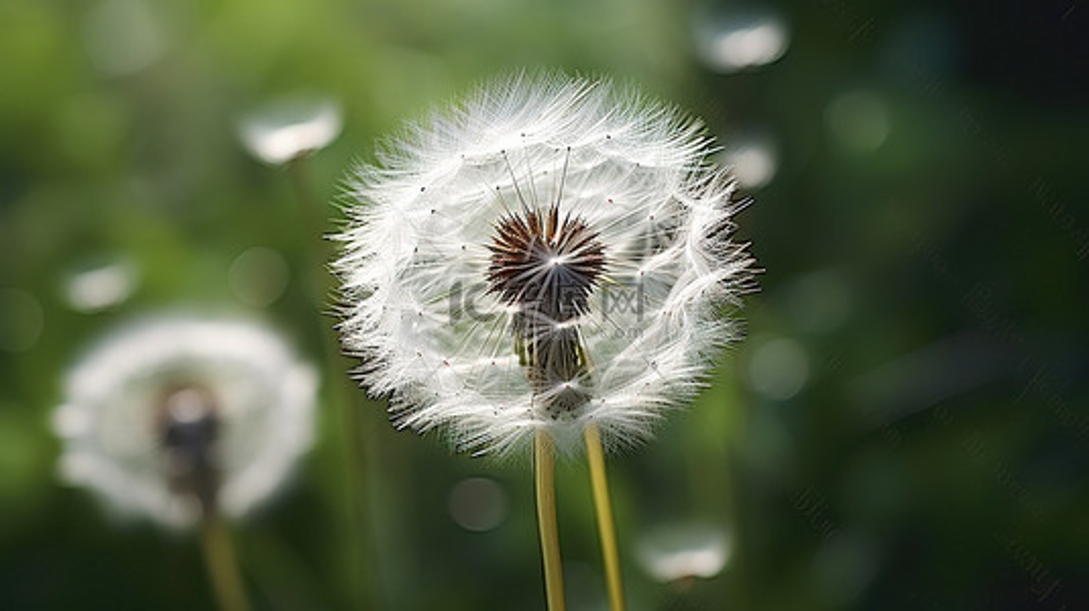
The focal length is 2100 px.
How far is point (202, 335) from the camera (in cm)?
28.9
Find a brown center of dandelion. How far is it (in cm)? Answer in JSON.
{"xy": [548, 298], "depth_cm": 21.3}
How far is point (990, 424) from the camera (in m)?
0.30
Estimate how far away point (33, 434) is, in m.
0.32
